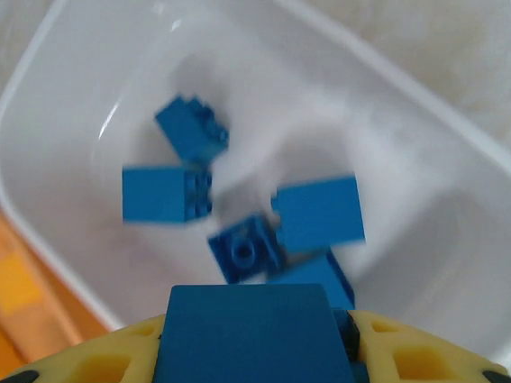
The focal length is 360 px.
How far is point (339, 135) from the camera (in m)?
0.196
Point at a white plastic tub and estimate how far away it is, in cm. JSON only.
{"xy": [450, 262], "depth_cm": 18.2}
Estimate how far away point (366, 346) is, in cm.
6.9
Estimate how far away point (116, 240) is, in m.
0.211
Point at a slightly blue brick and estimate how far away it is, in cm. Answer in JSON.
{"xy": [319, 212], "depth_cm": 17.0}
